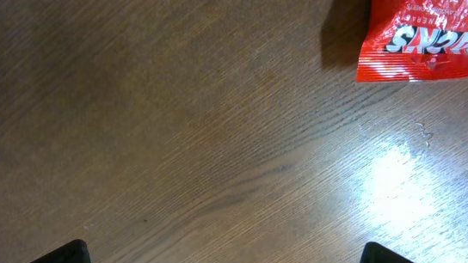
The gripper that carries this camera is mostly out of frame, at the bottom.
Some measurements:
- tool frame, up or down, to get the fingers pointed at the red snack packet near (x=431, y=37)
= up
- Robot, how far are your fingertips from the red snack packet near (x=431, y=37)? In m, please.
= 0.215
